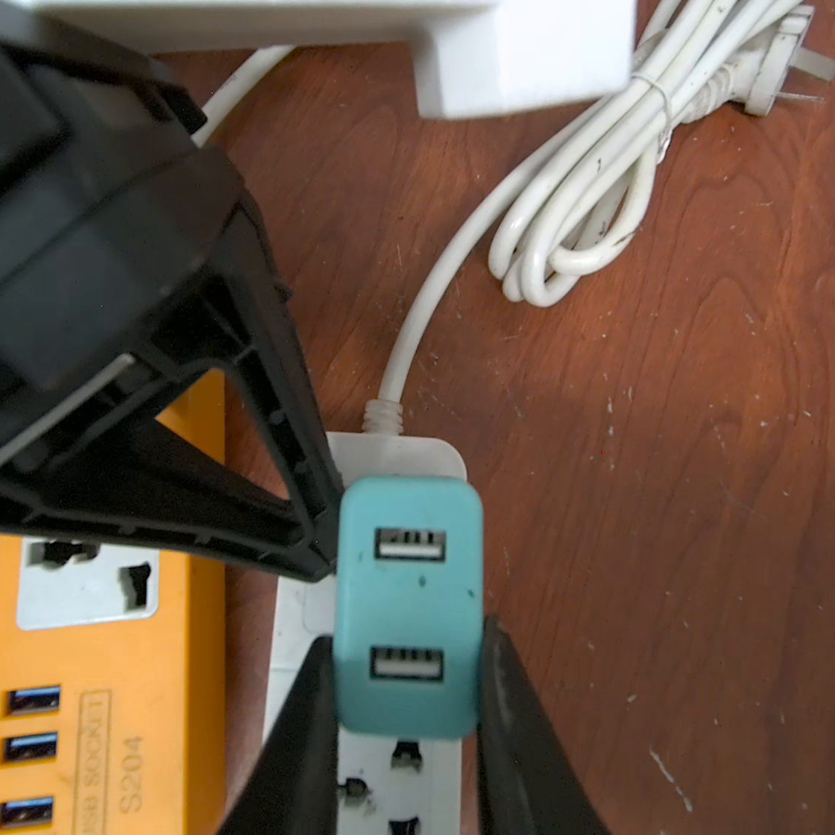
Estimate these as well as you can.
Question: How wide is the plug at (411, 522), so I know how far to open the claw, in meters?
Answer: about 0.024 meters

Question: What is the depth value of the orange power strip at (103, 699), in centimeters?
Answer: about 11.9 centimeters

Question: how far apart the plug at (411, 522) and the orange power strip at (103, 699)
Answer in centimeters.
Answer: about 9.4 centimeters

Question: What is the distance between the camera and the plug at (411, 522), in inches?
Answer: about 3.3 inches

